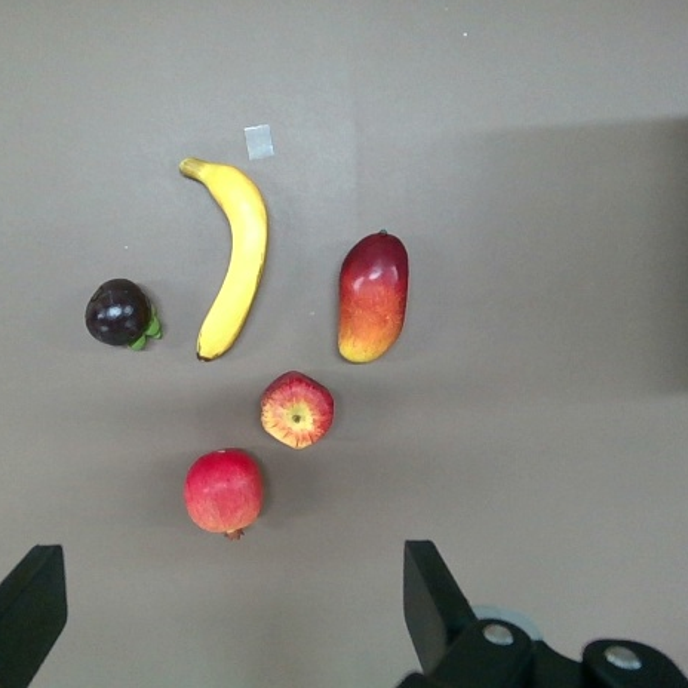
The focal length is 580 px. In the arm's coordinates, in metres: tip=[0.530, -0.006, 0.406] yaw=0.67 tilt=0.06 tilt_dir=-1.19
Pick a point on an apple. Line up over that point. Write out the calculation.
Apple: pixel (297, 408)
Going straight down, the gripper lands at: (271, 339)
Gap right in the image ≈ 0.023 m
Gap up in the image ≈ -0.054 m
Image right, in the arm's axes = (cos(yaw), sin(yaw)) = (cos(0.67), sin(0.67)) = (0.784, 0.621)
Image up, in the arm's axes = (-sin(yaw), cos(yaw)) = (-0.621, 0.784)
Move = gap right × image right + gap up × image up = 0.023 × (0.784, 0.621) + (-0.054) × (-0.621, 0.784) = (0.052, -0.028) m
Target = tip + move = (0.530, -0.006) + (0.052, -0.028) = (0.582, -0.034) m
Length of the move = √(0.052² + (-0.028)²) = 0.059 m
Lined up already (within 0.02 m)? 0.059 ≥ 0.02, so no
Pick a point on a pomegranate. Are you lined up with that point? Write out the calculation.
Pomegranate: pixel (224, 491)
Going straight down, the gripper lands at: (271, 339)
Gap right in the image ≈ -0.046 m
Gap up in the image ≈ -0.133 m
Image right, in the arm's axes = (cos(yaw), sin(yaw)) = (cos(0.67), sin(0.67)) = (0.784, 0.621)
Image up, in the arm's axes = (-sin(yaw), cos(yaw)) = (-0.621, 0.784)
Move = gap right × image right + gap up × image up = -0.046 × (0.784, 0.621) + (-0.133) × (-0.621, 0.784) = (0.047, -0.133) m
Target = tip + move = (0.530, -0.006) + (0.047, -0.133) = (0.577, -0.139) m
Length of the move = √(0.047² + (-0.133)²) = 0.141 m
Lined up (within 0.02 m)? 0.141 ≥ 0.02, so no
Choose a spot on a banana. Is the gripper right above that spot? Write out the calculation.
Banana: pixel (239, 258)
Going straight down, the gripper lands at: (271, 339)
Gap right in the image ≈ -0.027 m
Gap up in the image ≈ 0.080 m
Image right, in the arm's axes = (cos(yaw), sin(yaw)) = (cos(0.67), sin(0.67)) = (0.784, 0.621)
Image up, in the arm's axes = (-sin(yaw), cos(yaw)) = (-0.621, 0.784)
Move = gap right × image right + gap up × image up = -0.027 × (0.784, 0.621) + 0.080 × (-0.621, 0.784) = (-0.071, 0.046) m
Target = tip + move = (0.530, -0.006) + (-0.071, 0.046) = (0.459, 0.040) m
Length of the move = √((-0.071)² + 0.046²) = 0.085 m
Lined up (within 0.02 m)? 0.085 ≥ 0.02, so no
